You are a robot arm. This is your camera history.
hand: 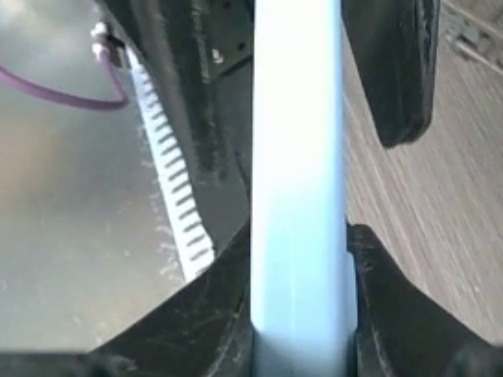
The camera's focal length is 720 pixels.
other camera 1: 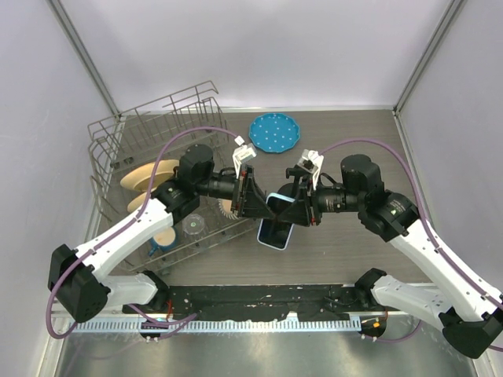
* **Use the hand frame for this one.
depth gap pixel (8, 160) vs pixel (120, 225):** 9.4cm
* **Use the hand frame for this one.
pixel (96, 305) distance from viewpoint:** 56.4cm
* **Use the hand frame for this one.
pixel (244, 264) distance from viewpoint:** 11.1cm
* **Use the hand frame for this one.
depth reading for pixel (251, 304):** 9.3cm
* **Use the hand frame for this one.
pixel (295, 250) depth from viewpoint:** 9.2cm
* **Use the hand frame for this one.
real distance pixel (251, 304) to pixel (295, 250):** 0.9cm
